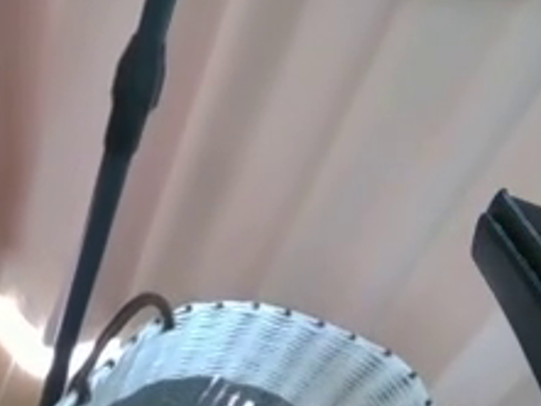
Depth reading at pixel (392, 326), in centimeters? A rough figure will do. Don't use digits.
One hundred seventeen centimetres.

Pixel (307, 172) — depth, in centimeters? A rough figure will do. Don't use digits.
Ninety-eight centimetres.

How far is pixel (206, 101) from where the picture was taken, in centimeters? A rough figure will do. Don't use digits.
Ninety centimetres.

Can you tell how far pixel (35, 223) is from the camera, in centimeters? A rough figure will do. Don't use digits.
One hundred four centimetres.

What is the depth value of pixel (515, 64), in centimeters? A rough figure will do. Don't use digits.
Eighty-seven centimetres.

